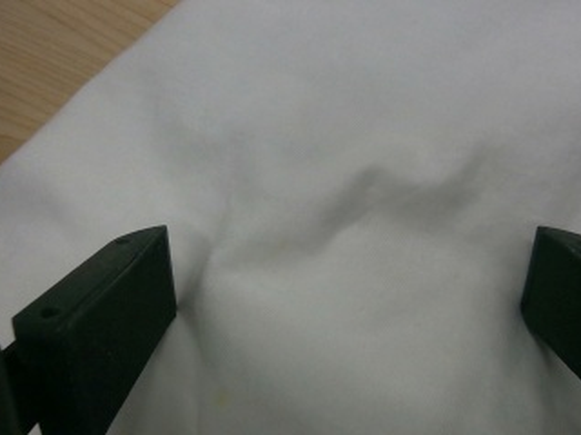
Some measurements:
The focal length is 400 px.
* **the spot at <472, 93> observed depth:** 11.0 centimeters
* **less depth (the white fabric at <365, 272> vs the spot at <93, 294>):** The spot at <93, 294>
* **depth at the spot at <167, 66>:** 11.3 centimeters
* **estimated 3D distance, the white fabric at <365, 272> to the spot at <472, 93>:** 6.4 centimeters
* **the spot at <554, 251>-to-spot at <227, 109> depth gap:** 3.1 centimeters
* **true distance the spot at <291, 261> to the spot at <167, 66>:** 6.8 centimeters
* **range the spot at <93, 151> to the spot at <554, 251>:** 10.7 centimeters
* **Euclidean the spot at <227, 109>–the spot at <93, 294>:** 6.0 centimeters
